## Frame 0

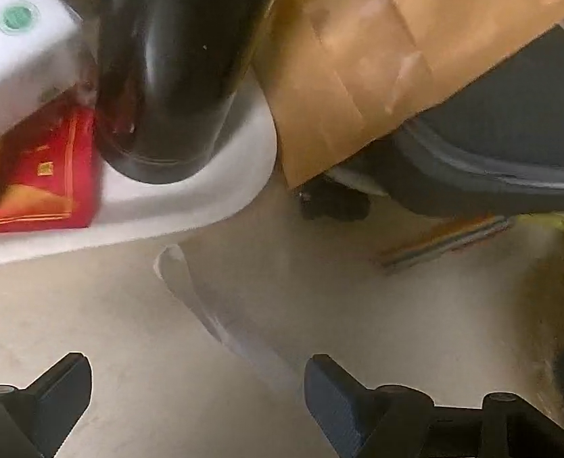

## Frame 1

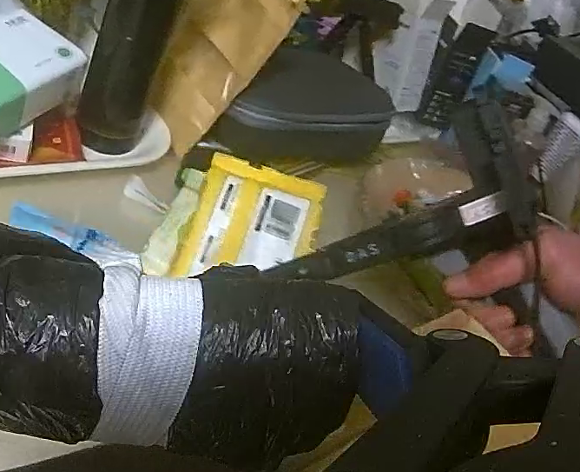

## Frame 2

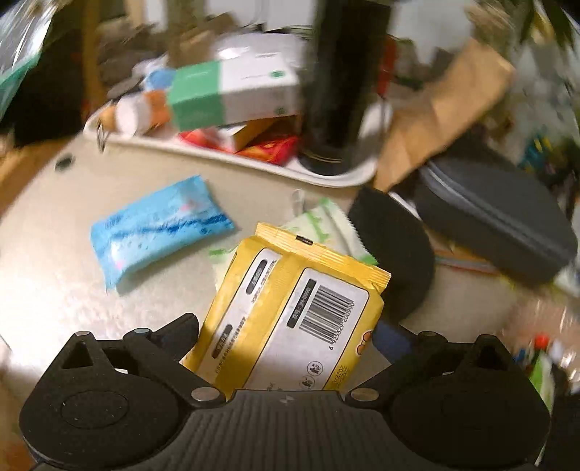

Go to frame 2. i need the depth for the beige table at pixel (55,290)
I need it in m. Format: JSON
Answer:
{"estimate_m": 0.187}
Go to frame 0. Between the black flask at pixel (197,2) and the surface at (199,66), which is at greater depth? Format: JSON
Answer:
{"estimate": "surface at (199,66)"}
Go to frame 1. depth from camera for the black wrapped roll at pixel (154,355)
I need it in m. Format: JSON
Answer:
{"estimate_m": 0.109}
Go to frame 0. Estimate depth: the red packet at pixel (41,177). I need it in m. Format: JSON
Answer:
{"estimate_m": 0.215}
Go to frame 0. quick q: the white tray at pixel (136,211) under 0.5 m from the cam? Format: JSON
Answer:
{"estimate": true}
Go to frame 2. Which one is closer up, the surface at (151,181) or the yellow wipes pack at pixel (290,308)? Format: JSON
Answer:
{"estimate": "yellow wipes pack at pixel (290,308)"}
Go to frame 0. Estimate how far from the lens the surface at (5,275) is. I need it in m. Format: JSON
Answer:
{"estimate_m": 0.205}
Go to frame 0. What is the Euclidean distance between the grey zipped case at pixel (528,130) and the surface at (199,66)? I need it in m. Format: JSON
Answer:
{"estimate_m": 0.175}
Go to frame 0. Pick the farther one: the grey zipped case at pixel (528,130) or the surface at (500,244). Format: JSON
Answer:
{"estimate": "surface at (500,244)"}
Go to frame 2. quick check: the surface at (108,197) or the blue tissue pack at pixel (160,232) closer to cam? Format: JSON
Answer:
{"estimate": "blue tissue pack at pixel (160,232)"}
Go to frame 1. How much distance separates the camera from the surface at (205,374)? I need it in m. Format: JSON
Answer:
{"estimate_m": 0.111}
